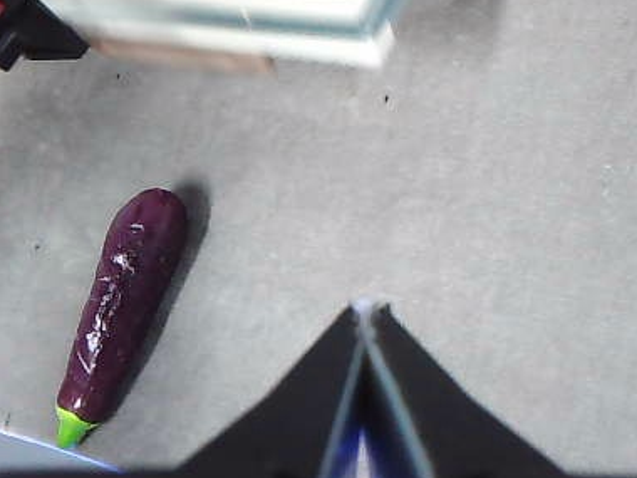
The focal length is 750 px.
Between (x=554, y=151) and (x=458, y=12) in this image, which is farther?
(x=458, y=12)

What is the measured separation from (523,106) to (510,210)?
0.062m

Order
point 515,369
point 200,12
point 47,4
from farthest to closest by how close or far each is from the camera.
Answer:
point 47,4 → point 200,12 → point 515,369

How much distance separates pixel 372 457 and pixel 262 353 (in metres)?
0.354

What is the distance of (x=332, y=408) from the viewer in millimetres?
94

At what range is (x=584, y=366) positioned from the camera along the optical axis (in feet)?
1.266

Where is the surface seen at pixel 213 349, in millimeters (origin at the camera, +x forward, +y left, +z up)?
(480, 64, -68)

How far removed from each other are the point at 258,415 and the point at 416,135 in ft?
1.224

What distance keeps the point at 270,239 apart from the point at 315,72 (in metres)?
0.113

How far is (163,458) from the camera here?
0.480 metres

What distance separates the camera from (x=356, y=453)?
119 millimetres

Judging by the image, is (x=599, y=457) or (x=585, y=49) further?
(x=585, y=49)

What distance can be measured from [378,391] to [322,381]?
10 mm

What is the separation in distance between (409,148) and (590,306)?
139 millimetres

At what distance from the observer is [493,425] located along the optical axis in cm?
9.1

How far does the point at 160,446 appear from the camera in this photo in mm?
482

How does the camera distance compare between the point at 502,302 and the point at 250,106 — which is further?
the point at 250,106

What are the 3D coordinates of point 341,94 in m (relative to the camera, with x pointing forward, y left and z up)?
(0.478, -0.014, 0.092)

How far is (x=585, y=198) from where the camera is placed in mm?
401

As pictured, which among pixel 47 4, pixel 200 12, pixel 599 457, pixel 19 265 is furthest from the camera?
pixel 19 265

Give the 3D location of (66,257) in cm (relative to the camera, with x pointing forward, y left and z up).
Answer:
(54.4, 17.5, -1.2)

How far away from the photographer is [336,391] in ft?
0.324

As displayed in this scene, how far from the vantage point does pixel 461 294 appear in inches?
16.57
